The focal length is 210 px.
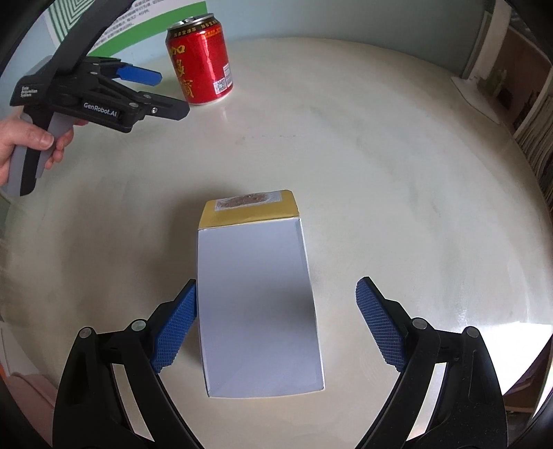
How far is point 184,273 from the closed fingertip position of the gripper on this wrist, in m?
0.072

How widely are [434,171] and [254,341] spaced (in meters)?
0.223

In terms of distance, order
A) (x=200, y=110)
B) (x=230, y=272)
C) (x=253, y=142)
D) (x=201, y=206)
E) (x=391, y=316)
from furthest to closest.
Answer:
(x=200, y=110) → (x=253, y=142) → (x=201, y=206) → (x=230, y=272) → (x=391, y=316)

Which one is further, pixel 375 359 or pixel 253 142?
pixel 253 142

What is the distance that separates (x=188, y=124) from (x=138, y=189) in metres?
0.094

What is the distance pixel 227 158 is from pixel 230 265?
11.4 centimetres

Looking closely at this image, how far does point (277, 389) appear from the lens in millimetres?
80

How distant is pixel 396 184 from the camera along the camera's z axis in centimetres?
16.7

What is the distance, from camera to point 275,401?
0.343 feet

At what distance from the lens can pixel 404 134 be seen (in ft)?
0.636

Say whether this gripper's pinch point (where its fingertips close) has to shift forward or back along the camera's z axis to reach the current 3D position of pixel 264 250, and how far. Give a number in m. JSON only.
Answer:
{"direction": "back", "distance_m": 0.019}

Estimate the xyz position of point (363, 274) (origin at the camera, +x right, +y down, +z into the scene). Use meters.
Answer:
(0.059, 0.034, 0.138)

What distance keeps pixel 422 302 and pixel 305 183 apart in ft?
0.438

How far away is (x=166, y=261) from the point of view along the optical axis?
0.145 m

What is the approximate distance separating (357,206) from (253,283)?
0.340ft

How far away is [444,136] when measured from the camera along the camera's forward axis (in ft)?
0.648

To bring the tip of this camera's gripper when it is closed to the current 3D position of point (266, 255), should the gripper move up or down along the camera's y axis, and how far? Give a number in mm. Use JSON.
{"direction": "up", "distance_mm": 21}

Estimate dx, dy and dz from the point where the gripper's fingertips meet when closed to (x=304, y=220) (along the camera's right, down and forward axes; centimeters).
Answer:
(1.7, -4.1, 2.7)

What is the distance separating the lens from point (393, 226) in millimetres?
151

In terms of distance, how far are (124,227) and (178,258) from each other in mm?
72

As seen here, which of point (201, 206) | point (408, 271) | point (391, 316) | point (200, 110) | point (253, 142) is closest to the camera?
point (391, 316)

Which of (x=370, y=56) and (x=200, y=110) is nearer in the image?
(x=200, y=110)

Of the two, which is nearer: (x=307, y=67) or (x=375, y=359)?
(x=375, y=359)

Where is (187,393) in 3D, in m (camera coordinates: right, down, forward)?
(-0.065, 0.119, 0.105)

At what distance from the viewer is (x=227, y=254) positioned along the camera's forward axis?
110 mm

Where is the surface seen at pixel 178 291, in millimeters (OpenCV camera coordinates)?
(-73, 48, 136)

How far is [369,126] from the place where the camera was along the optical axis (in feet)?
0.647
